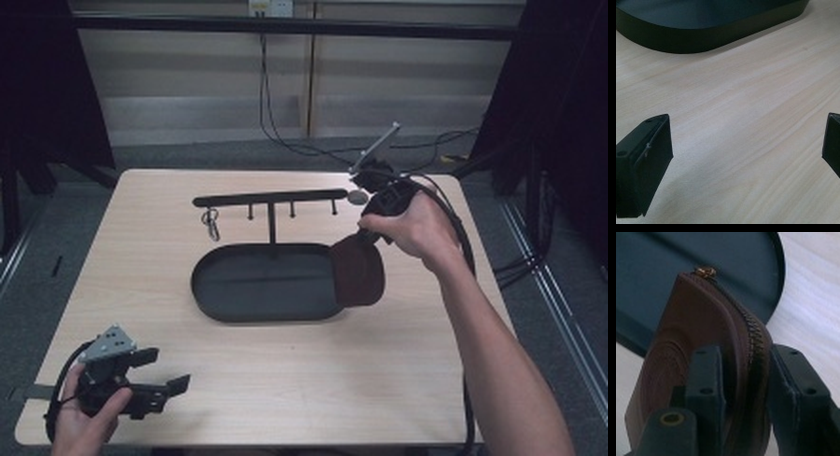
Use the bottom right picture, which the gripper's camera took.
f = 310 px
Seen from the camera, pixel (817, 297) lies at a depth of 26.5 cm.
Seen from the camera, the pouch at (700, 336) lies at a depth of 11.1 cm.
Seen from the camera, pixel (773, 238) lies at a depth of 25.9 cm.
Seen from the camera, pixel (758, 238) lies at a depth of 26.4 cm.
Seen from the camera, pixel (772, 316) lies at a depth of 26.8 cm.
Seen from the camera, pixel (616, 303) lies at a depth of 27.3 cm.
